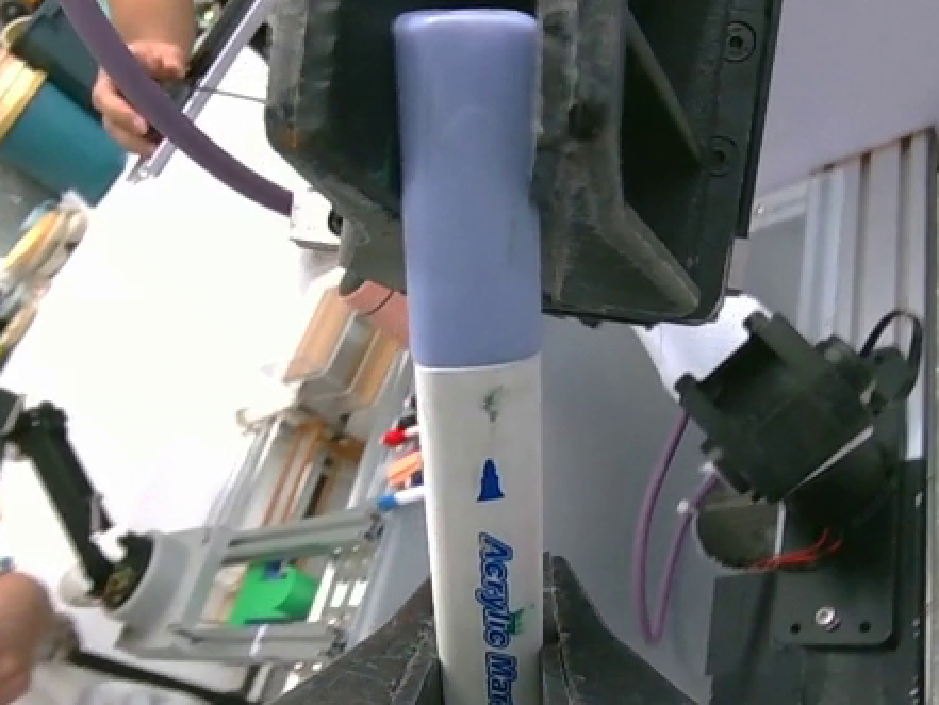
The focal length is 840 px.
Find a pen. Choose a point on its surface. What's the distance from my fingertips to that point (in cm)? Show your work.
Where the fingertips would meet: pixel (503, 570), depth ≈ 14.9 cm
Pen: pixel (480, 450), depth ≈ 8.8 cm
Forward = object depth - fingertip depth = 8.8 - 14.9 = -6.1 cm
Right of the fingertips ≈ 0.0 cm
Down from the fingertips ≈ -2.0 cm
Total distance = √(forward² + right² + down²) = √((-6.1)² + 0.0² + (-2.0)²) = 6.4 cm
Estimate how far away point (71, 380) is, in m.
2.10
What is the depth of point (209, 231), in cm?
239.1
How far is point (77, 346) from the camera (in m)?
2.12
